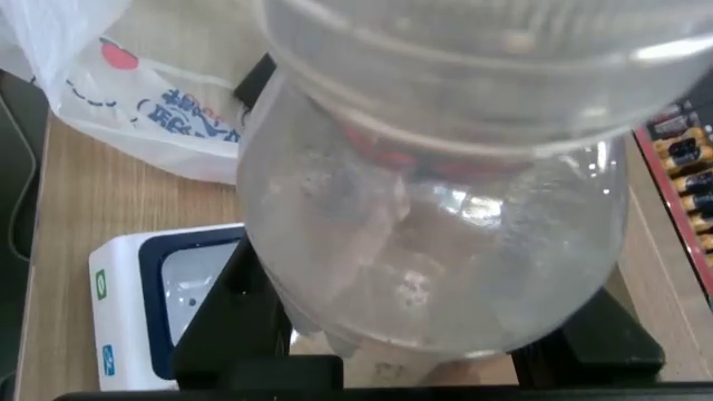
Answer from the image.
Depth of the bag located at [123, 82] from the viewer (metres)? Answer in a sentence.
The depth is 0.291 m.
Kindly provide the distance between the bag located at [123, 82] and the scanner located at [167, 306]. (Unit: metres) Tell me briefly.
roughly 0.191 m
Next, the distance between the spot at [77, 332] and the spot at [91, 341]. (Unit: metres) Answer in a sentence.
I get 0.010 m.
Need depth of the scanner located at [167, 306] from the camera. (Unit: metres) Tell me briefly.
0.219 m, roughly.
